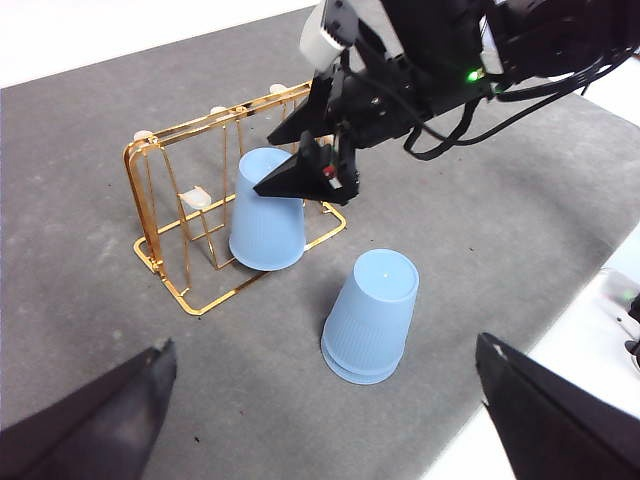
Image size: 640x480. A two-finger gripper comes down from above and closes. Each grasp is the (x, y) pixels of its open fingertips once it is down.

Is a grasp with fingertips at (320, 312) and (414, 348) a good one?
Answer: No

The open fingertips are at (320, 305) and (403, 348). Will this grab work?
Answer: No

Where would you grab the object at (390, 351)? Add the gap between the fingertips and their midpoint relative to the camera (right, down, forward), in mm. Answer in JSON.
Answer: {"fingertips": [[332, 285], [422, 319]], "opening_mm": 83, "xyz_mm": [43, 55, 399]}

